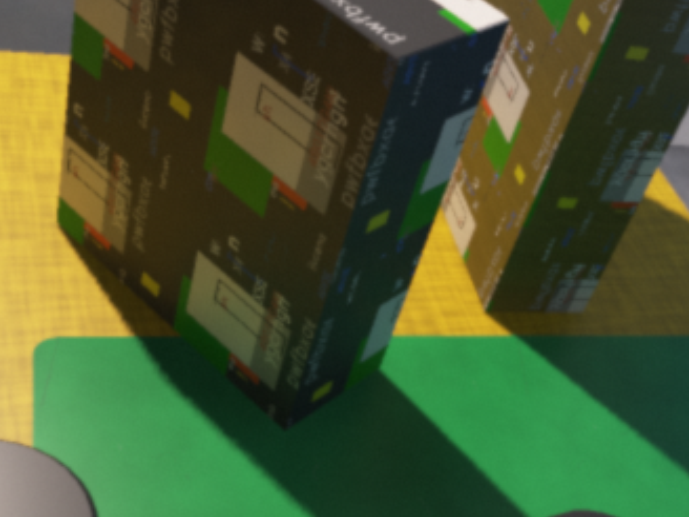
estimated 3D distance, point <467, 9> to point <452, 238> (cm): 23
measured depth of the box at <259, 108> (cm): 42
point <34, 457> distance from the box at <259, 108> (cm): 16
d(point <374, 387>, point <339, 488>) (cm): 6
depth at point <34, 457> (cm): 31
depth reading for point <87, 497> (cm): 30
point <185, 444> ↔ point <87, 497> distance (cm): 17
distant one of point <185, 444>, point <452, 238>: point <452, 238>
